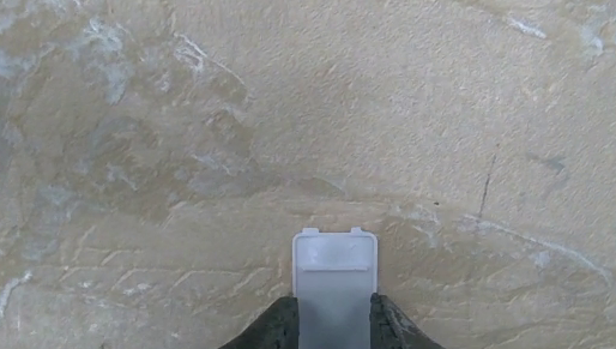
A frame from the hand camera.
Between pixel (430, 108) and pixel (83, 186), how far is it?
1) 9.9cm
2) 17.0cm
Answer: 1
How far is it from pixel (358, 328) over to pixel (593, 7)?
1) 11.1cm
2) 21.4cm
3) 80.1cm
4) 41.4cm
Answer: 1
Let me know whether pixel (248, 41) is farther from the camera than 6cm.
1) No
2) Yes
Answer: 2
